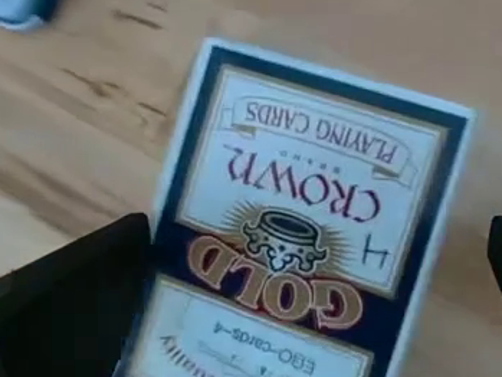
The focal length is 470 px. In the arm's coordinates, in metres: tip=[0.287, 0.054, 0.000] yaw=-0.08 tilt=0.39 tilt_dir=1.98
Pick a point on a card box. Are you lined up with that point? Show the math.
Card box: pixel (289, 275)
Spot straight below the gripper: (324, 237)
Gap right in the picture: about -0.006 m
Gap up in the picture: about -0.005 m
Picture right, in the arm's axes = (cos(yaw), sin(yaw)) = (cos(-0.08), sin(-0.08)) = (0.997, -0.080)
Picture up, in the arm's axes = (-sin(yaw), cos(yaw)) = (0.080, 0.997)
Move = gap right * picture right + gap up * picture up = -0.006 * (0.997, -0.080) + (-0.005) * (0.080, 0.997) = (-0.006, -0.005) m
Target = tip + move = (0.287, 0.054) + (-0.006, -0.005) = (0.281, 0.049) m
Length of the move = sqrt((-0.006)^2 + (-0.005)^2) = 0.008 m
Lined up (within 0.02 m)? 0.008 < 0.02, so yes
